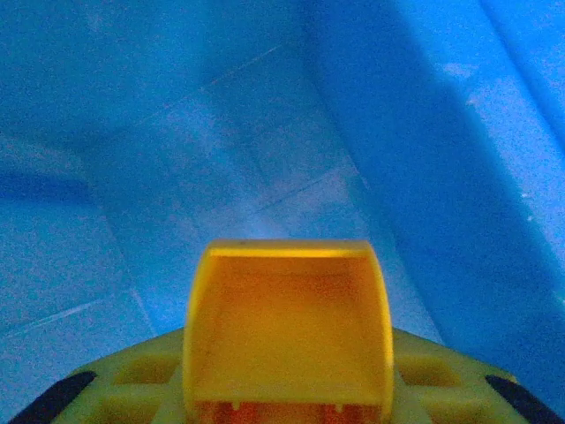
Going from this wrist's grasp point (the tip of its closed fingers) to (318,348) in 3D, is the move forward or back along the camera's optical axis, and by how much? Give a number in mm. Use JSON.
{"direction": "back", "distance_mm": 31}

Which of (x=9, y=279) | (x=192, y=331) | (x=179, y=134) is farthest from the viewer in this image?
(x=179, y=134)

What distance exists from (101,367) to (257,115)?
13.1cm

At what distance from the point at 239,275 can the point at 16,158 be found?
0.13m

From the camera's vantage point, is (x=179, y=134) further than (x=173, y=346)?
Yes

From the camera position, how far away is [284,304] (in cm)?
7.3

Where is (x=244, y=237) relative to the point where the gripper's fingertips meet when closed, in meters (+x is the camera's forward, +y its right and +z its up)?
(0.075, -0.020, 0.022)

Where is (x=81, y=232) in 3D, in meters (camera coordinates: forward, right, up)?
(0.163, -0.096, -0.010)

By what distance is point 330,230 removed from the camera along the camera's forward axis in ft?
0.53

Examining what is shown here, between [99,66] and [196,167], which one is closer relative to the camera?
[99,66]

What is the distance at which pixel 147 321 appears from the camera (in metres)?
0.17

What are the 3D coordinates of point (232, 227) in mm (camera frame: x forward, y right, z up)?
(169, -24, -8)

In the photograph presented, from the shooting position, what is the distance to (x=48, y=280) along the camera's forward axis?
136 mm

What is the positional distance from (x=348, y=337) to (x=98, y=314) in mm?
131

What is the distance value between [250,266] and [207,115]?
0.382 feet

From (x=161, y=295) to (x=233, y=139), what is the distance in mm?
87

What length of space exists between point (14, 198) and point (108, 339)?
7.1cm

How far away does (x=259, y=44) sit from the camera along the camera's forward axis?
160 millimetres

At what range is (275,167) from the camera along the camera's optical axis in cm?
16.7

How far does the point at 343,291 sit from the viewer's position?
0.08 meters

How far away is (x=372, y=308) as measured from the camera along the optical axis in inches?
2.39

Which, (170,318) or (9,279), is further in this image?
(170,318)

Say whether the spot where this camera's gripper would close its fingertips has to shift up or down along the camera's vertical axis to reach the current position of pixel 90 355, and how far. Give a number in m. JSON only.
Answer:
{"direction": "down", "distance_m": 0.025}

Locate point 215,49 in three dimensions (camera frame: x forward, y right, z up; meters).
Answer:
(0.153, -0.030, 0.073)

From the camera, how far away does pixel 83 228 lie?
0.17m

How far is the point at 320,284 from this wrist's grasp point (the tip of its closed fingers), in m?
0.02

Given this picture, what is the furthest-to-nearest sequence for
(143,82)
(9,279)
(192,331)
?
(143,82), (9,279), (192,331)
